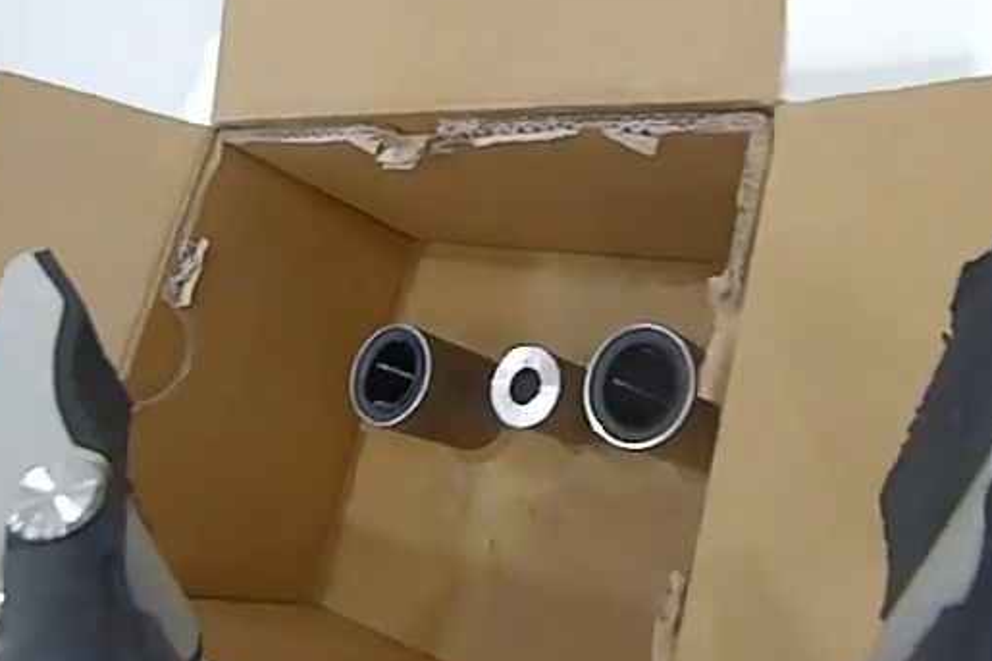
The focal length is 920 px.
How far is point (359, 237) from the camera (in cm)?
53.2
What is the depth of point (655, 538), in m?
0.413
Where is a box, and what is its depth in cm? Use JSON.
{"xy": [499, 108], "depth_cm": 34.5}
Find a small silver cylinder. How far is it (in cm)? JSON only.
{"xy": [413, 384], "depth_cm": 43.2}
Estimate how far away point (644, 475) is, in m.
0.428
